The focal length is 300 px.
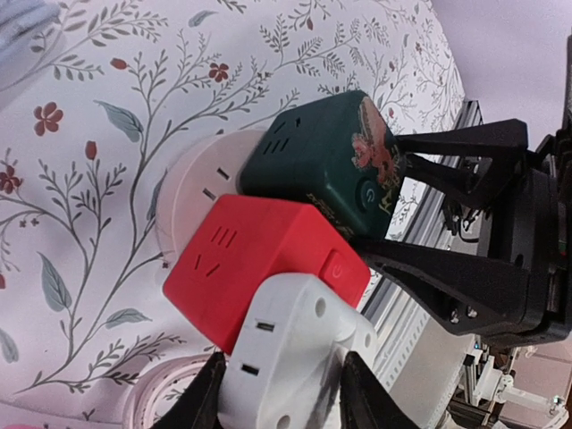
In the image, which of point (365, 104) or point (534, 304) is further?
point (365, 104)

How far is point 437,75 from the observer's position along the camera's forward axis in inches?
15.15

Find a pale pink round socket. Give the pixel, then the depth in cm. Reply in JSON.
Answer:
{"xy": [192, 191], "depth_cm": 14.1}

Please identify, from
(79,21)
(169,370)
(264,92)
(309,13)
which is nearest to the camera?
(79,21)

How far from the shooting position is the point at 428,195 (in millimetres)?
363

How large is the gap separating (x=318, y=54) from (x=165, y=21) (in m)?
0.128

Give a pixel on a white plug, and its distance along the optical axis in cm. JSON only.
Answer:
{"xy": [295, 349], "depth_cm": 7.6}

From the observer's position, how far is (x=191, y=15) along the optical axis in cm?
15.8

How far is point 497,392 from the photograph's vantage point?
71.4 cm

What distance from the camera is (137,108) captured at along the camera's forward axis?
0.146m

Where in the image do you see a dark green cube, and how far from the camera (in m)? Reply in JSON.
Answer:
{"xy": [322, 161], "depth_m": 0.111}

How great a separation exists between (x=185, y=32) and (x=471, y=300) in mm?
201

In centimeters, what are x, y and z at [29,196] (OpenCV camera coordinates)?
(-12.3, -0.7, 11.3)

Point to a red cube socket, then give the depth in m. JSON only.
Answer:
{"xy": [260, 269], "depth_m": 0.097}

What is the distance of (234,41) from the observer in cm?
17.9

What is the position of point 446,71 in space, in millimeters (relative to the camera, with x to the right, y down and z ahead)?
(265, -226, 412)

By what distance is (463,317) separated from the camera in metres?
0.117

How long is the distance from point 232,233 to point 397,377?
365 millimetres

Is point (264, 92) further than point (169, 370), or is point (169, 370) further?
point (264, 92)

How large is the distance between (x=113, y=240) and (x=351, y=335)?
0.124 meters

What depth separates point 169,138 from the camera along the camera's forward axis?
159 mm
